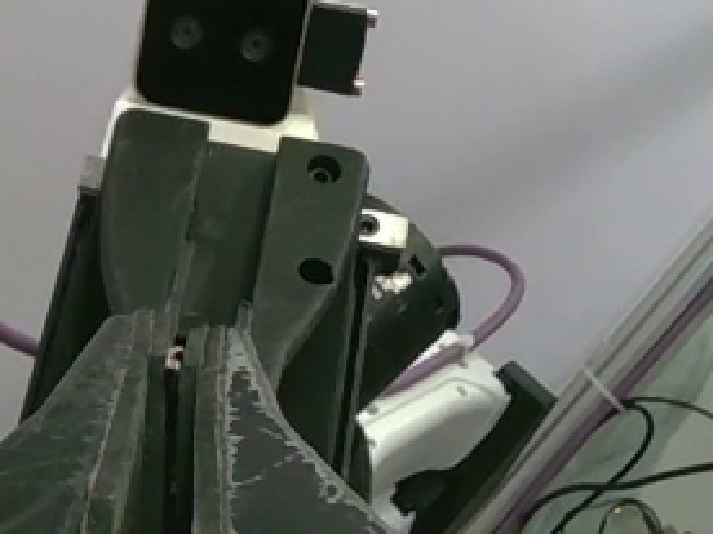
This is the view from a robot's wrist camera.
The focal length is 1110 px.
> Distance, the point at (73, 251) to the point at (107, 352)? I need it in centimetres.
13.6
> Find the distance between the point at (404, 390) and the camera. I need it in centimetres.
51.3
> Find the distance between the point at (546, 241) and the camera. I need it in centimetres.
80.6
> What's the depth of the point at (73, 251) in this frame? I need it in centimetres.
25.4
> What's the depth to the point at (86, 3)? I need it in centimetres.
69.3
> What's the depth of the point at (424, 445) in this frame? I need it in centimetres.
51.3
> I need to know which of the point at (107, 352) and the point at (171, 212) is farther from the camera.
point at (171, 212)
